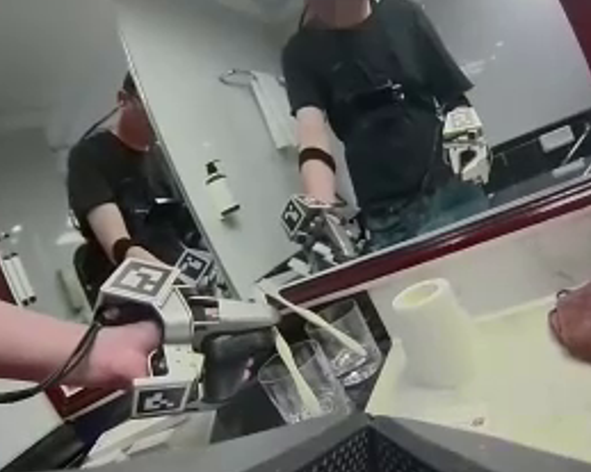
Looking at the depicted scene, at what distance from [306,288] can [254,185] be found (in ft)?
2.590

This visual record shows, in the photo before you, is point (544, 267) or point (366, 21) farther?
point (366, 21)

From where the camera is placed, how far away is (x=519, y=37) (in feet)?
5.770

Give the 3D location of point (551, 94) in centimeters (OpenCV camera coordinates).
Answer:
(166.4, -97.6, 179.5)

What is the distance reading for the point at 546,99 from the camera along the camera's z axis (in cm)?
182.2

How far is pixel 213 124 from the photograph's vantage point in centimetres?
118.4

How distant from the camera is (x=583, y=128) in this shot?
180.7cm

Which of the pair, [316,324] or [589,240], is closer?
[589,240]

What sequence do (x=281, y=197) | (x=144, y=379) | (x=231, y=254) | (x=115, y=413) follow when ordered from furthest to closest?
(x=281, y=197) → (x=231, y=254) → (x=115, y=413) → (x=144, y=379)

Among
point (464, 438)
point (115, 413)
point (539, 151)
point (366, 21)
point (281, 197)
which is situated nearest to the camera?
point (464, 438)

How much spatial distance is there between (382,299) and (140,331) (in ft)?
1.001

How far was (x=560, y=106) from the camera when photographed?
1790mm

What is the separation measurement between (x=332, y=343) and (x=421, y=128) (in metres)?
0.709

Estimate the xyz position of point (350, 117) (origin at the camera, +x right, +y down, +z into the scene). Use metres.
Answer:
(0.149, -0.341, 0.948)

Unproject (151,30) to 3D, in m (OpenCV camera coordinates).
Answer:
(-0.512, -0.687, 1.073)

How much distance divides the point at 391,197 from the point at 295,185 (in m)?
0.575

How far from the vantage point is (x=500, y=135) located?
2.053 m

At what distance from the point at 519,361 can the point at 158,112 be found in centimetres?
107.2

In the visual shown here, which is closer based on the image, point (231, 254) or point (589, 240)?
point (589, 240)

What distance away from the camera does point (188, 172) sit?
1.021 metres

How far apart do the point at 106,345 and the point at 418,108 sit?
908mm

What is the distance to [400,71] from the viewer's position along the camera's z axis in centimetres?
85.9

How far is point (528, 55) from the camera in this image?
177.3cm
